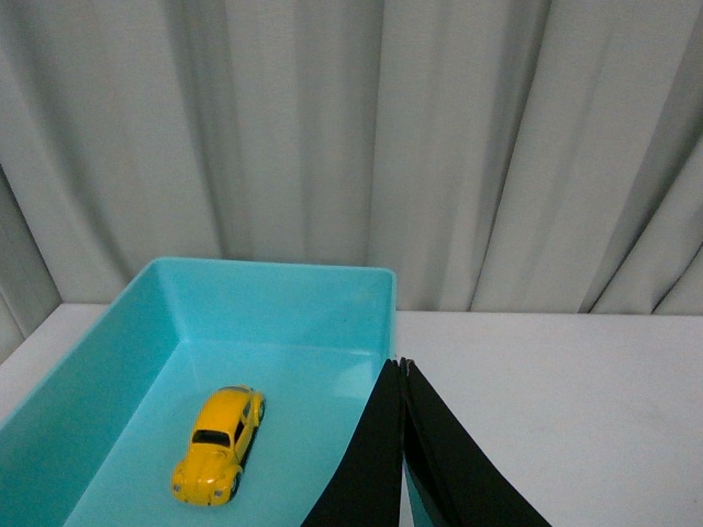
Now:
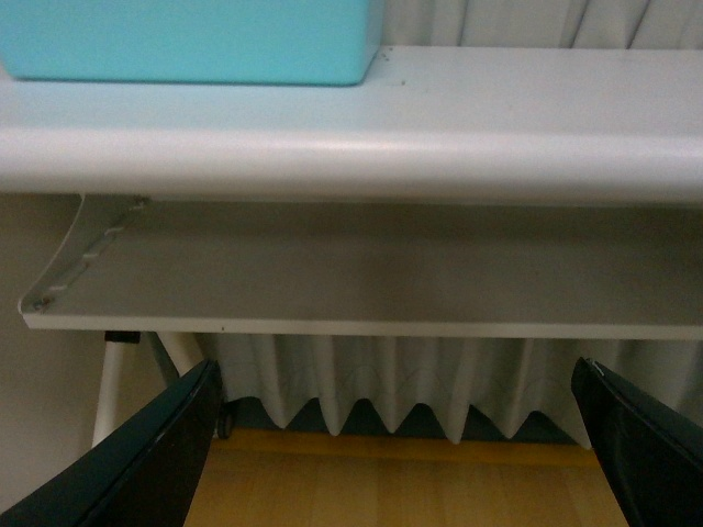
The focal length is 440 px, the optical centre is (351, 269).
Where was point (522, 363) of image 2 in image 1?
hidden
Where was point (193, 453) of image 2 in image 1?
on the gripper
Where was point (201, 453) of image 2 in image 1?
on the gripper
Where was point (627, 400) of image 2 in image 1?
on the gripper
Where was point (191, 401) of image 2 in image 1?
on the gripper
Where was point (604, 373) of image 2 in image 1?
on the gripper
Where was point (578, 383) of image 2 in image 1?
on the gripper
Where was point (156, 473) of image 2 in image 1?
on the gripper
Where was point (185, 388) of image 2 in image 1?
on the gripper
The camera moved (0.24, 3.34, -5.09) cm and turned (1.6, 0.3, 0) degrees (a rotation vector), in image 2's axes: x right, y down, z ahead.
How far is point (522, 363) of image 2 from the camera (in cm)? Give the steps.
In image 1: hidden, so can't triangulate
Estimated depth ≈ 80.4 cm
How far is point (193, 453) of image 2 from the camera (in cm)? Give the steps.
In image 1: it moves with the camera, so can't triangulate
Estimated depth ≈ 8.6 cm
